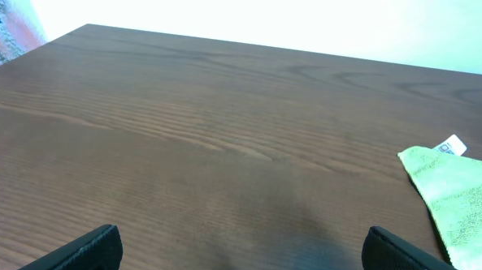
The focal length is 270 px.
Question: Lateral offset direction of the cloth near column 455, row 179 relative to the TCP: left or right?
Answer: For the cloth near column 455, row 179, it's right.

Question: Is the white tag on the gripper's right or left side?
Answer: Going by the photo, right.

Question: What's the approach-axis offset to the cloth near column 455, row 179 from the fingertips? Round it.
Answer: Approximately 0.16 m.

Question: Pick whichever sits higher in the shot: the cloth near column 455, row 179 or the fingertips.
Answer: In the shot, the cloth near column 455, row 179 appears higher than the fingertips.

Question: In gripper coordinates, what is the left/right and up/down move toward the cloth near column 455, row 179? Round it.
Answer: You'd move 0.23 m right and 0.08 m down.

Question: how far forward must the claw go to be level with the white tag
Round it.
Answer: Close to 0.25 m.

